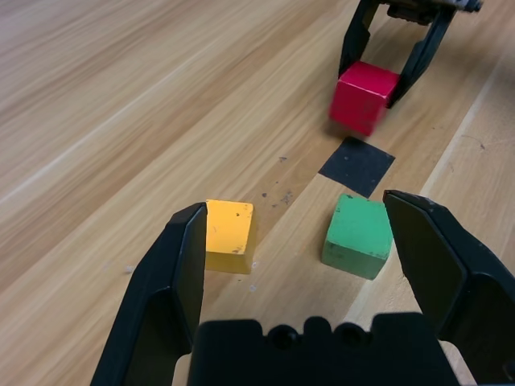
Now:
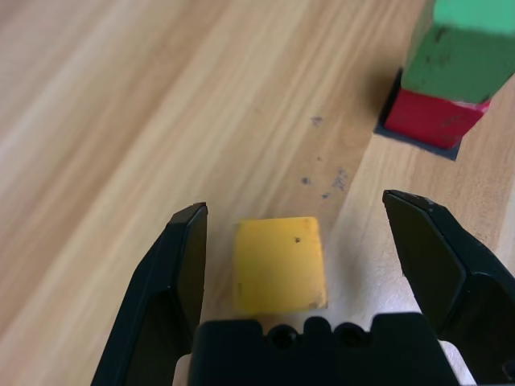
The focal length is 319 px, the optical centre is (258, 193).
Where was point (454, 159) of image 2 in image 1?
[370, 194]
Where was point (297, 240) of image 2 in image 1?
[237, 214]
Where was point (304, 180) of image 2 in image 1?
[263, 194]
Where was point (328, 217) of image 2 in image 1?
[272, 219]
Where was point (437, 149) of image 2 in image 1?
[358, 189]
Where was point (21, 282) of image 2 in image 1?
[66, 225]
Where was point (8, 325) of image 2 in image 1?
[51, 248]
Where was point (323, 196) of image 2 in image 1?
[273, 206]
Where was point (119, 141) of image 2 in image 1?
[152, 152]
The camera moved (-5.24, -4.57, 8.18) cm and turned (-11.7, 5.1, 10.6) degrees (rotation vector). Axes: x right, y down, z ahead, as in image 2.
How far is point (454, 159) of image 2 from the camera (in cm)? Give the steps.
Match in image 1: (370, 194)
Lens distortion: small
With the camera's turn undone = (370, 194) rotated by (11.7, -5.1, -10.6) degrees = (334, 111)
Disparity in x = 334 - 454 = -120 px
Pixels from centre = 334 - 258 = 76 px
Depth = (focal length × move right - pixels from centre × move ahead) / disparity = (319 × (-5.24) - 76 × 8.18) / (-120) = (-1671.56 - 621.68) / (-120) = -2293.24 / (-120) = 19.1 cm
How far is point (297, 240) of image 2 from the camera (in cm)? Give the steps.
Match in image 1: (237, 214)
Lens distortion: small
With the camera's turn undone = (237, 214) rotated by (11.7, -5.1, -10.6) degrees = (206, 155)
Disparity in x = 206 - 297 = -91 px
Pixels from centre = 206 - 258 = -52 px
Depth = (focal length × move right - pixels from centre × move ahead) / disparity = (319 × (-5.24) - (-52) × 8.18) / (-91) = (-1671.56 - (-425.36)) / (-91) = -1246.2 / (-91) = 13.7 cm
